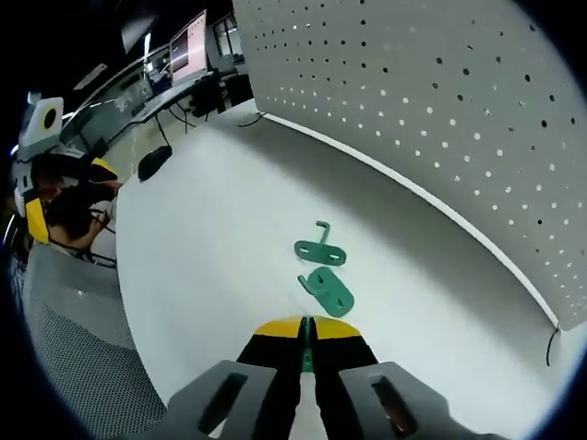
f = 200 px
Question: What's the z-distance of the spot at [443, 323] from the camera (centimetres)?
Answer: 11.3 cm

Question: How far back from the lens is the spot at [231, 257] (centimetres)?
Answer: 18.8 cm

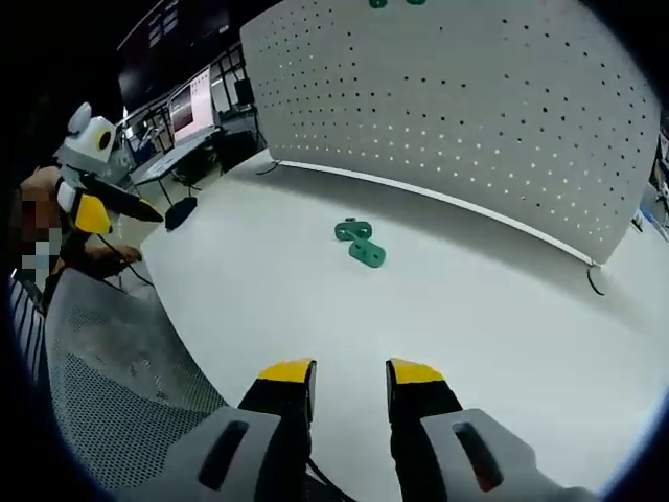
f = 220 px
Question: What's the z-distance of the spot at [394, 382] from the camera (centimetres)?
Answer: 8.1 cm

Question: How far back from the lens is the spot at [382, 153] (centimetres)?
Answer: 32.0 cm

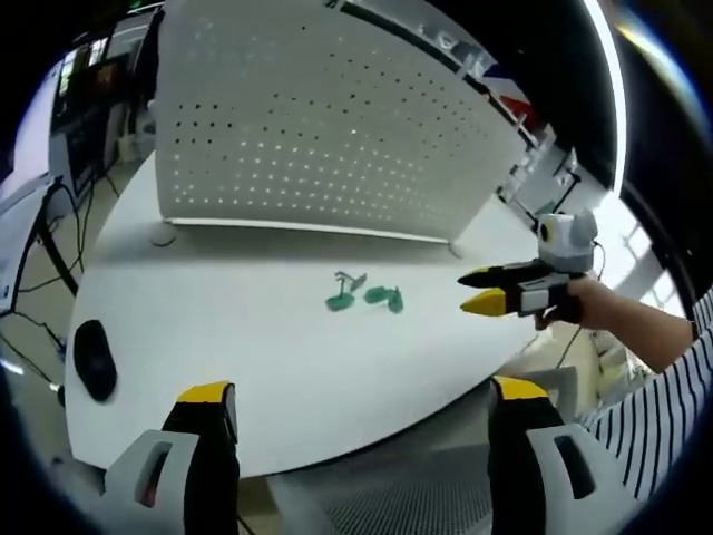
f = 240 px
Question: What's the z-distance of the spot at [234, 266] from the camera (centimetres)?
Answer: 32.2 cm

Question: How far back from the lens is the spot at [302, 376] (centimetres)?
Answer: 26.5 cm

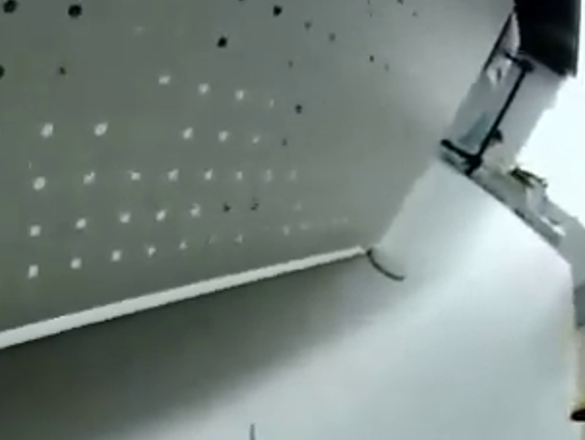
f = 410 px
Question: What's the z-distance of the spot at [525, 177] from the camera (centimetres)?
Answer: 347.8 cm

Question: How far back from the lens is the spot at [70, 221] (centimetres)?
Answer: 18.4 cm

